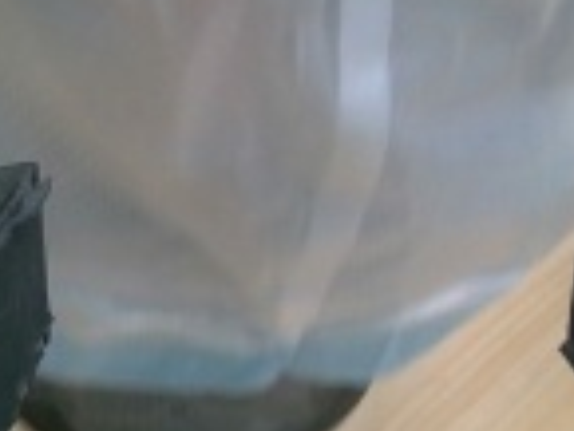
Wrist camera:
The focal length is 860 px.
### The pale blue bag at pixel [235, 45] and the spot at [473, 160]: which is further from the camera? Return JSON.
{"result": "spot at [473, 160]"}

### Need to know the nearer one: the spot at [346, 342] or the spot at [195, 251]. Return JSON.
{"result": "spot at [195, 251]"}

### Who's closer to the camera, the spot at [120, 247] or the spot at [496, 57]? Return JSON.
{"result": "spot at [496, 57]"}

### Compute the depth of the spot at [37, 132] in camera coordinates. In mm, please. Return JSON.
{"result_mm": 164}

### How far is the spot at [65, 183] from where the picture was taken, in mm? Return JSON.
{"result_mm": 174}

